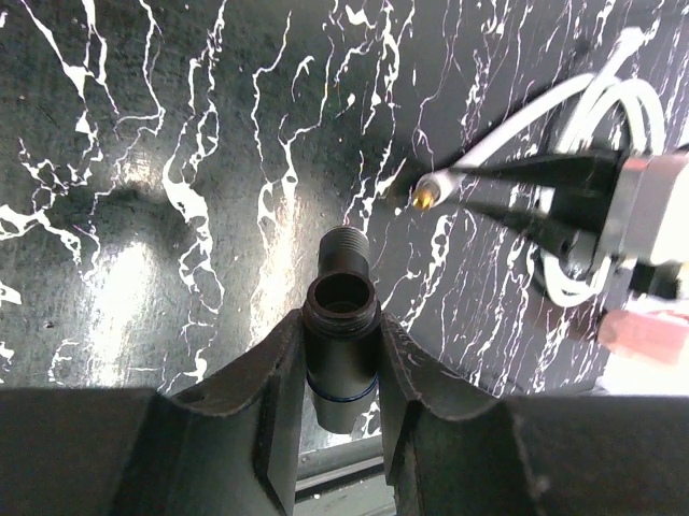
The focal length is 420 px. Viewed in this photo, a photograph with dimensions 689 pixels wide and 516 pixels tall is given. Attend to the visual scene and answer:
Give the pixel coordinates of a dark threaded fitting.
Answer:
(339, 307)

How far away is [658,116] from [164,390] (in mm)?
677

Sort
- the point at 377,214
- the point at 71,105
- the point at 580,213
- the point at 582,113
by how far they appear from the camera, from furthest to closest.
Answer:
the point at 582,113 → the point at 377,214 → the point at 580,213 → the point at 71,105

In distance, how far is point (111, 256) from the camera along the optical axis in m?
0.20

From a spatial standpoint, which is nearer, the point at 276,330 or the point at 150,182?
the point at 276,330

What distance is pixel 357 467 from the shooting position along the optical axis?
37.9cm

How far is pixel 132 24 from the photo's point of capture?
184 mm

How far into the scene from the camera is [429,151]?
32.3 centimetres

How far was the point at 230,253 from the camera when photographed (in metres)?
0.24

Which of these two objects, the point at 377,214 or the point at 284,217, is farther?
the point at 377,214

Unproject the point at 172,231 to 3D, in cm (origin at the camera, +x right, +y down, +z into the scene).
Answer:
(-9.0, -1.6, 21.8)

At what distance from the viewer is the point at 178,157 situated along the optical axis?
21.0 centimetres

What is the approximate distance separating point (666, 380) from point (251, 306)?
0.82 meters

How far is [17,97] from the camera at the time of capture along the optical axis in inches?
6.55

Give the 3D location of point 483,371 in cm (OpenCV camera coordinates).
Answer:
(15.4, 12.3, 46.8)

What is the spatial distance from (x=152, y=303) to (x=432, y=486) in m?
0.20

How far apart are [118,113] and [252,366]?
15.7 centimetres

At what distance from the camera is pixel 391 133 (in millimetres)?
295
